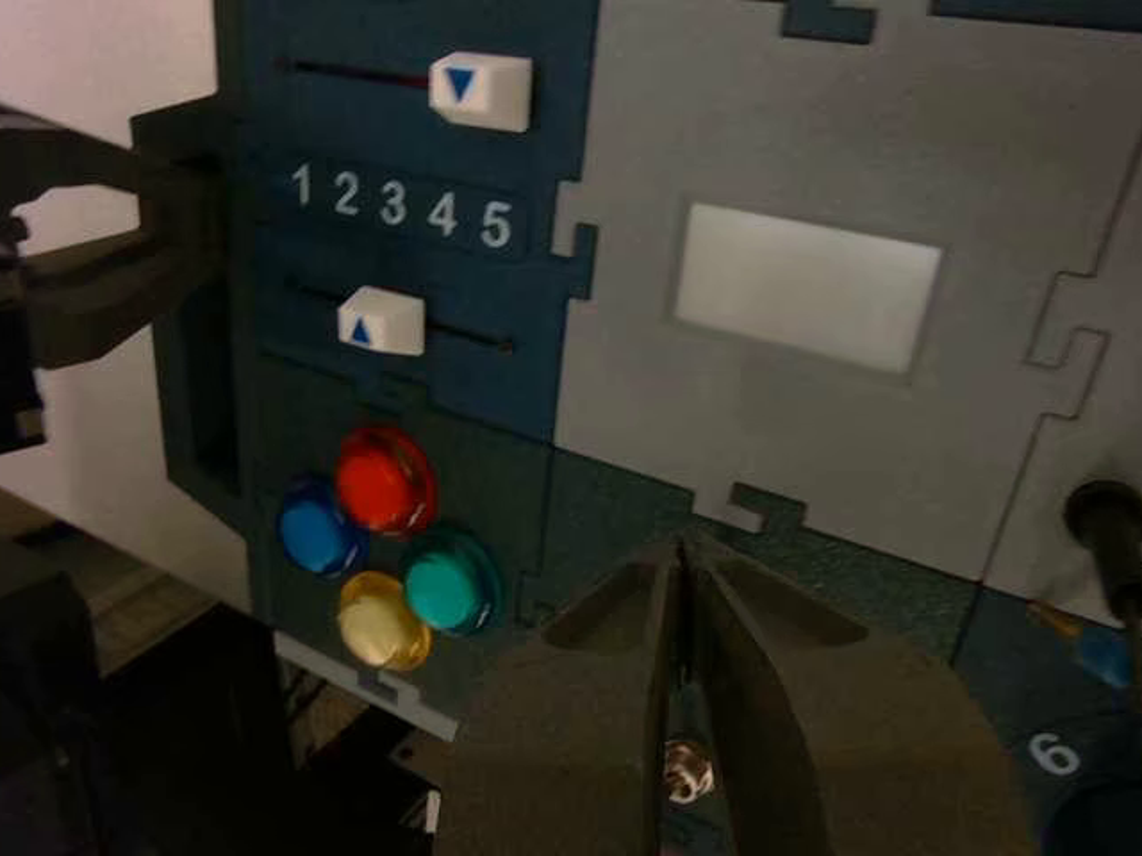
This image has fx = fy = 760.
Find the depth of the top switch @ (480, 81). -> 15 cm or so.
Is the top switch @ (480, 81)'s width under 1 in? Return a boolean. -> true
